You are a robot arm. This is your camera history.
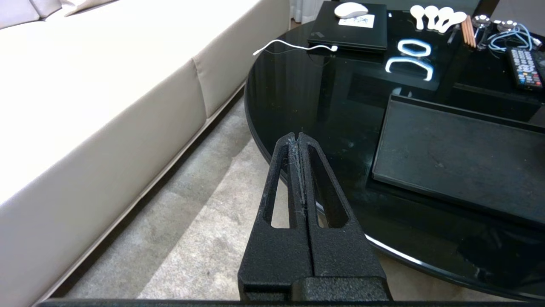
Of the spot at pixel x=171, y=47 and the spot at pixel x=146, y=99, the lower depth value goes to the spot at pixel x=146, y=99.
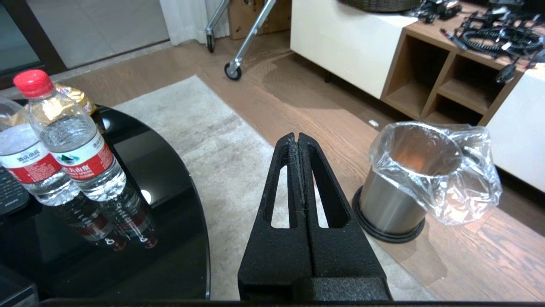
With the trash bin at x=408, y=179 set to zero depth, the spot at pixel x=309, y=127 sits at 60.9 cm.
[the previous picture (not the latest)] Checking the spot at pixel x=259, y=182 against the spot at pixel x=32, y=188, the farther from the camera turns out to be the spot at pixel x=259, y=182.
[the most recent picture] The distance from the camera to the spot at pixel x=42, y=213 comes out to 42.0 cm.
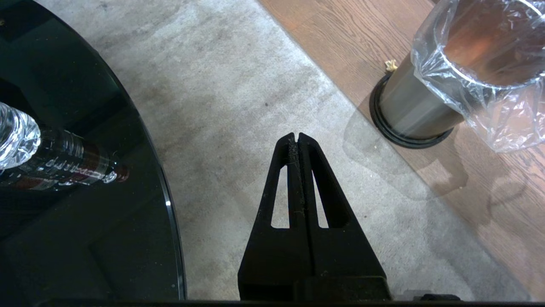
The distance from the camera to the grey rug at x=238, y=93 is 80.6 cm.
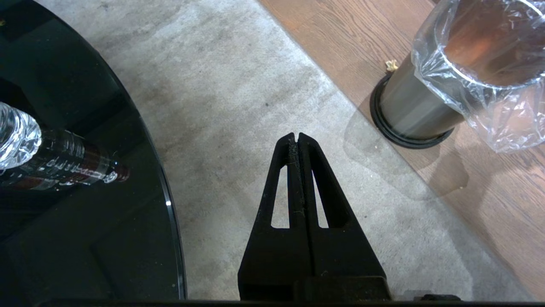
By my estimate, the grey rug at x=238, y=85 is 81.3 cm from the camera.
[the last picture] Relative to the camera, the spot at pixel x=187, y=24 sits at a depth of 86.9 cm.
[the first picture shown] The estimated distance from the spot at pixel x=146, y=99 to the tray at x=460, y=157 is 75.1 cm.
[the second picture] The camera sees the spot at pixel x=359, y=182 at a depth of 104.2 cm.
